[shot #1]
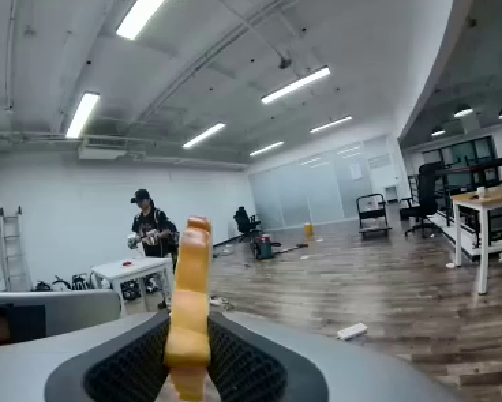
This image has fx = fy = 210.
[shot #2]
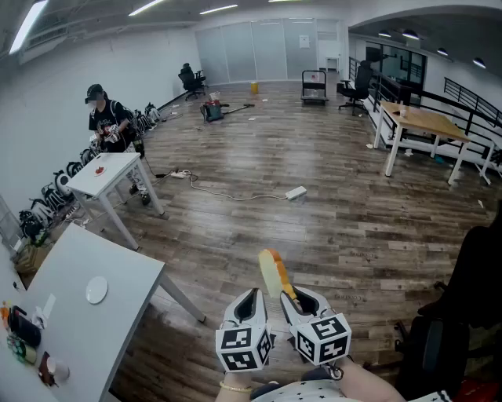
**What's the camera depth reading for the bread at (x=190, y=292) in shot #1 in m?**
0.11

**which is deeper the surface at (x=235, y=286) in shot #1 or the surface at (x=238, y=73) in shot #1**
surface at (x=238, y=73) in shot #1

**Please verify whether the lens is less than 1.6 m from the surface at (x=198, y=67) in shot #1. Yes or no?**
no

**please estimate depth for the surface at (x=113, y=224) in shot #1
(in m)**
3.69

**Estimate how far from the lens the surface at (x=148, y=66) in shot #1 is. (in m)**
2.54

